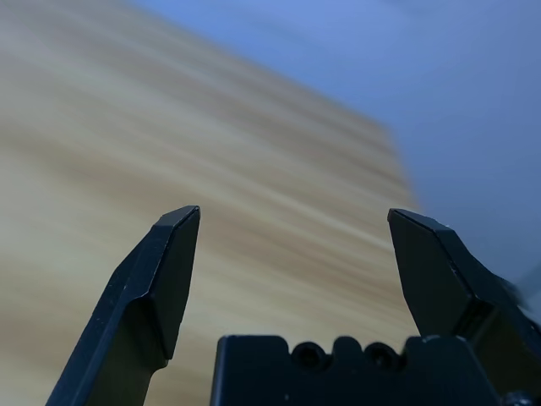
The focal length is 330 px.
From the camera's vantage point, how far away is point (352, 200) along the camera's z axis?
57.8 centimetres

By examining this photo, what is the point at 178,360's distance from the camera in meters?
0.255

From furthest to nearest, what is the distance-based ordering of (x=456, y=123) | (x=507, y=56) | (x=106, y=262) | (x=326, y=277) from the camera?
(x=456, y=123) → (x=507, y=56) → (x=326, y=277) → (x=106, y=262)

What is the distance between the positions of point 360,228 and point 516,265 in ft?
4.041

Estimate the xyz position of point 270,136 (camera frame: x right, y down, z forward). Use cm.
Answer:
(0.9, -13.4, 67.4)

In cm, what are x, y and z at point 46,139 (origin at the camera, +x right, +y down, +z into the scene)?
(-27.6, -8.0, 41.6)

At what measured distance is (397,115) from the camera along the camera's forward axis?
104.7 centimetres

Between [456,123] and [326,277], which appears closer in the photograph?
[326,277]

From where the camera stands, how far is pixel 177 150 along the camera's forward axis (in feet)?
1.672

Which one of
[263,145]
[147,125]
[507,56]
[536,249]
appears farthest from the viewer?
[536,249]

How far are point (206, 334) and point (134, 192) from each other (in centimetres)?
19.8

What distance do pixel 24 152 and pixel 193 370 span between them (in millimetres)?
319

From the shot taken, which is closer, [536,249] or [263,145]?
[263,145]

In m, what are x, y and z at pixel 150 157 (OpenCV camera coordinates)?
(-0.161, -0.063, 0.465)

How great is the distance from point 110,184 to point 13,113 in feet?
0.605

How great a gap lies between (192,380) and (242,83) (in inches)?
29.15

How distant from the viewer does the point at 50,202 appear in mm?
335

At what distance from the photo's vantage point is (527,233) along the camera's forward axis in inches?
49.49

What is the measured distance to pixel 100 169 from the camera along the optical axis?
405 mm

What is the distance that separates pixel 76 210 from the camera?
1.113 ft

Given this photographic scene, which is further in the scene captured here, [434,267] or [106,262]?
[106,262]

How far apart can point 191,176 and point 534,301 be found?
1.645m

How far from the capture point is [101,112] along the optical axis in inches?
20.30
